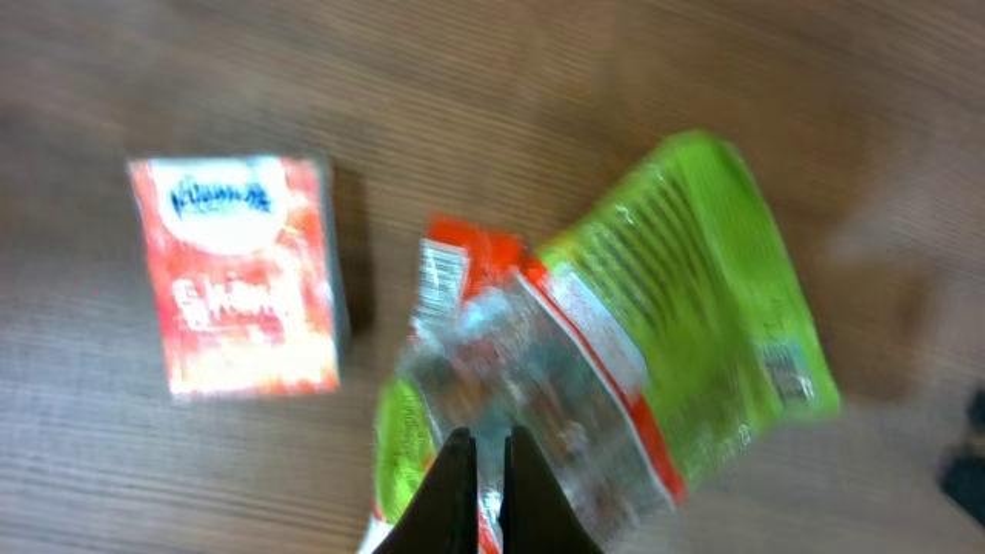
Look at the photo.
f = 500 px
Q: Determine the physical width of the red-and-white packet at (x=234, y=210).
A: About 5.4 cm, judging by the image.
